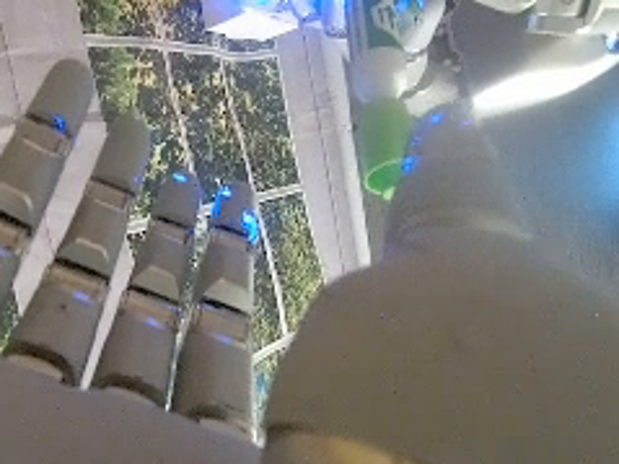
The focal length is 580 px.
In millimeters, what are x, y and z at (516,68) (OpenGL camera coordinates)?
(86, 66, -289)

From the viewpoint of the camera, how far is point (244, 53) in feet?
2.877

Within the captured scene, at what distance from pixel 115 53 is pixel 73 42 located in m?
0.057

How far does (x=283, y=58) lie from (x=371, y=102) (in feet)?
2.612

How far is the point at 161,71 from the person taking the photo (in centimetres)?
71.3

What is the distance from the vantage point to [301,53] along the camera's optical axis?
3.308 feet

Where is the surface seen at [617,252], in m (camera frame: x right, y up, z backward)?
(0.819, -0.060, -1.859)

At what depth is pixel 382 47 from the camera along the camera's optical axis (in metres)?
0.209

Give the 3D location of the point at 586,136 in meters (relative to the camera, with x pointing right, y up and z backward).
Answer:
(0.728, 0.239, -1.839)

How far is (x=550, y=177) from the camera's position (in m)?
1.848

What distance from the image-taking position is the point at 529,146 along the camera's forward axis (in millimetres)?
1844

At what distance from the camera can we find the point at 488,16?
0.292m

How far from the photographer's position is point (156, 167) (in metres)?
0.682

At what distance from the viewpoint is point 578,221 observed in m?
1.856

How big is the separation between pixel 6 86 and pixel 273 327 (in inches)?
18.90
